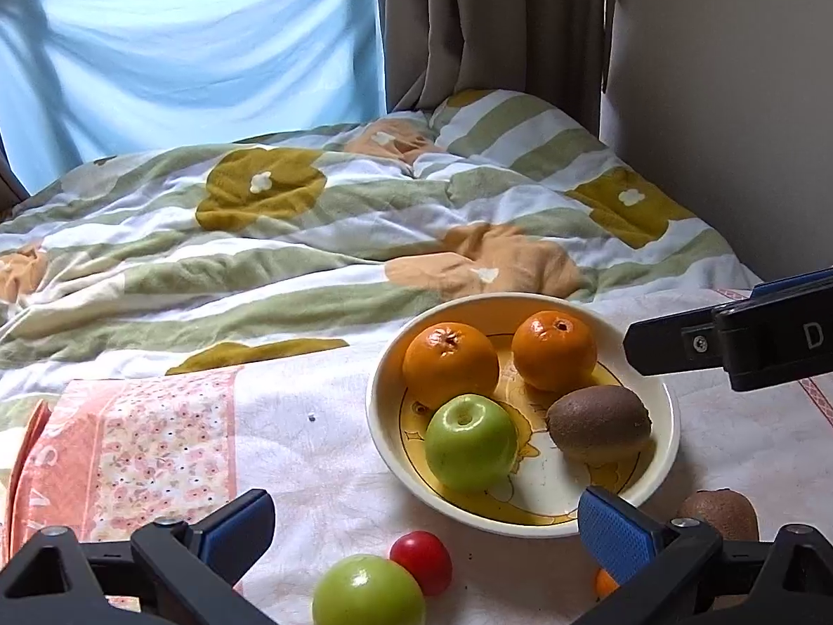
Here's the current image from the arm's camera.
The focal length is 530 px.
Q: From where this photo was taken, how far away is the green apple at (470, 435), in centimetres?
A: Looks like 28.2 centimetres.
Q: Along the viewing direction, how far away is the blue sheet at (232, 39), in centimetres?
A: Looks like 116.4 centimetres.
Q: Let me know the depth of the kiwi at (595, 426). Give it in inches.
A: Around 11.9 inches.
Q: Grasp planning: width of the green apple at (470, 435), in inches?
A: I'd estimate 2.1 inches.
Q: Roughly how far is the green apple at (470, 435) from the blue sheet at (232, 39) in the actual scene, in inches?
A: About 56.1 inches.
